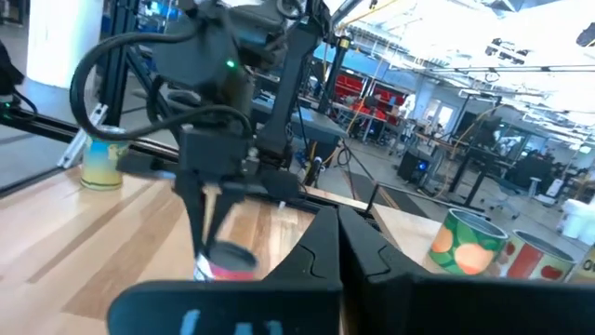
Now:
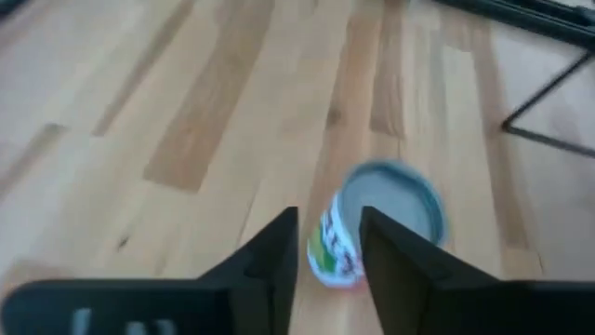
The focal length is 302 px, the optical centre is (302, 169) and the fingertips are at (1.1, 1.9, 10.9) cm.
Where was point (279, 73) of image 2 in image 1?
[183, 244]
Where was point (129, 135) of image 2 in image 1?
[58, 282]
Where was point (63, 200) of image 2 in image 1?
out of view
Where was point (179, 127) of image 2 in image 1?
[101, 277]
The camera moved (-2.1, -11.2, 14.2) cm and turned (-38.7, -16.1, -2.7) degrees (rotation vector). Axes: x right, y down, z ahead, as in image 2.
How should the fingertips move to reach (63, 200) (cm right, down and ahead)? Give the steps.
Match in image 1: out of view, so can't triangulate
Estimated depth: about 21.5 cm
Right of the camera: about -17.3 cm
Down from the camera: about 2.2 cm
Offset = (right, down, depth) - fingertips = (-17.3, 2.2, 21.5) - (1.1, 1.9, 10.9) = (-18.4, 0.3, 10.6) cm
Is that point where the fingertips would close? no
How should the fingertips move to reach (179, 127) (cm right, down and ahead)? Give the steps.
Match in image 1: (101, 277)
Lens distortion: small
Corrected for the turn = (101, 277) rotated by (38.7, 16.1, 2.7) degrees = (208, 57)
Disparity in y = 57 - 127 = -70 px
Pixels from centre = 57 - 169 = -112 px
Depth = (focal length * move down - pixels from centre * move ahead) / disparity = (302 * (-11.2) - (-112) * 14.2) / (-70) = (-3382.4 - (-1590.4)) / (-70) = -1792 / (-70) = 25.6 cm
Right of the camera: about -10.5 cm
Down from the camera: about -3.7 cm
Offset = (right, down, depth) - fingertips = (-10.5, -3.7, 25.6) - (1.1, 1.9, 10.9) = (-11.6, -5.6, 14.7) cm
Is that point where the fingertips would close? no
